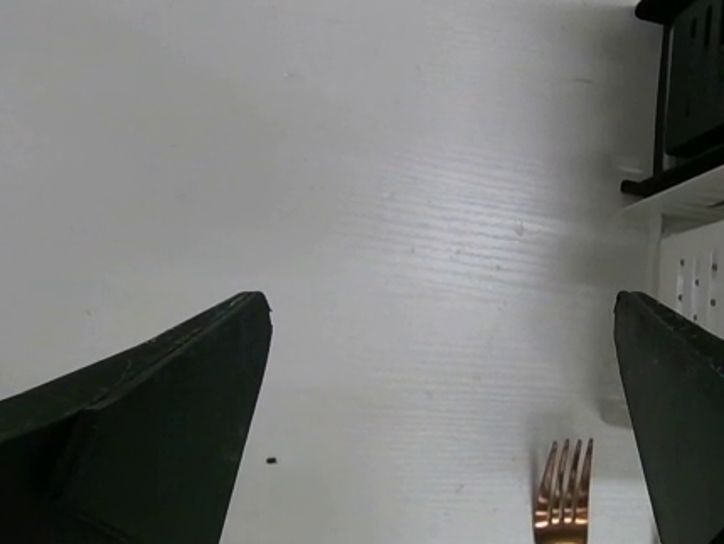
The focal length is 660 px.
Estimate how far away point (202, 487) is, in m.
0.112
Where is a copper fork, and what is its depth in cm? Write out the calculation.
Position in the image: (561, 512)
Edges: (535, 532), (587, 535)
Apparent size = √((587 - 535)² + (535 - 532)²) = 52 px
Physical size ≈ 2.5 cm
Distance = focal length · physical size / apparent size = 660 · 2.5 / 52 = 31.7 cm
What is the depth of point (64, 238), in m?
0.283
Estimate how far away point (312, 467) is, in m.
0.291
